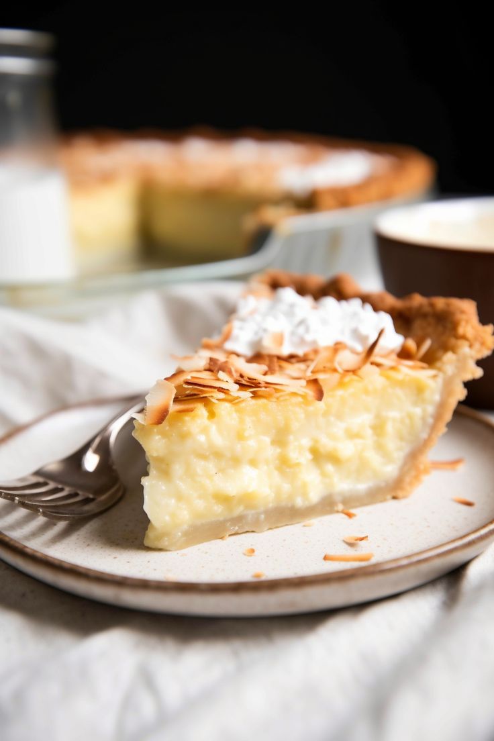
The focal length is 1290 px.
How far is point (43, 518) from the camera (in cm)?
36.7
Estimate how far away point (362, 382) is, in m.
0.386
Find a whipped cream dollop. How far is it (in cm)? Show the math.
Pixel: (307, 325)
Opposite edges: (231, 324), (393, 327)
Span in pixels = √((393 - 231)² + (327 - 324)²) = 162 px
True span ≈ 5.1 cm
Distance = focal length · true span / span in pixels = 1290 · 5.1 / 162 = 40.6 cm
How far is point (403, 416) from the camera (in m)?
0.395
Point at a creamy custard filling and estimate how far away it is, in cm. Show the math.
Pixel: (282, 452)
Opposite edges: (144, 490), (435, 405)
Span in pixels = √((435 - 144)² + (490 - 405)²) = 303 px
True span ≈ 8.8 cm
Distance = focal length · true span / span in pixels = 1290 · 8.8 / 303 = 37.5 cm
